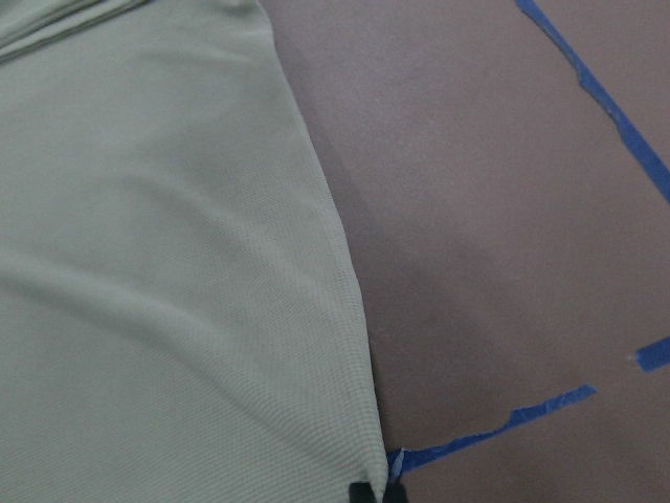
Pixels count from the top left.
please estimate depth for point (446,488)
Measure in centimeters. Just the number.
Answer:
23.2
So how far away from us is point (616,266) in this picture? Measure in centimeters. Just the number.
Answer:
25.5
Report the depth value at point (184,52). Measure in centimeters. Just the number.
Answer:
37.4
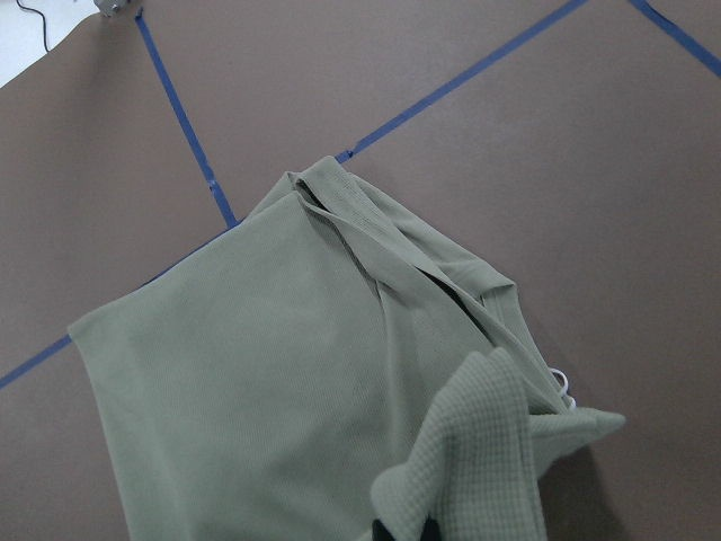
please estimate depth for point (628,109)
Measure in centimeters. Just the number.
Answer:
39.5
So how far away from us is point (676,365) in this picture? Measure in centimeters. Just the number.
Answer:
32.5
Report the depth value at point (132,195). Measure in centimeters. Just the number.
Answer:
52.1
